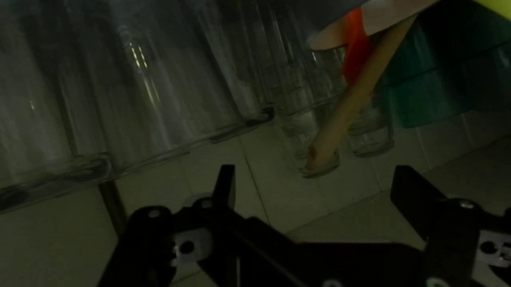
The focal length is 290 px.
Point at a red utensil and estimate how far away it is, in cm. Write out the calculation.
Location: (355, 48)
Edges: (344, 45), (372, 47)
Size in pixels = √((372 - 344)² + (47 - 45)²) = 28 px
True size ≈ 2.2 cm
Distance from the camera = focal length × true size / size in pixels = 290 × 2.2 / 28 = 22.8 cm
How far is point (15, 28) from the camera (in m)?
0.18
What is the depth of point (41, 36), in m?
0.18
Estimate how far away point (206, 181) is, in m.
0.37
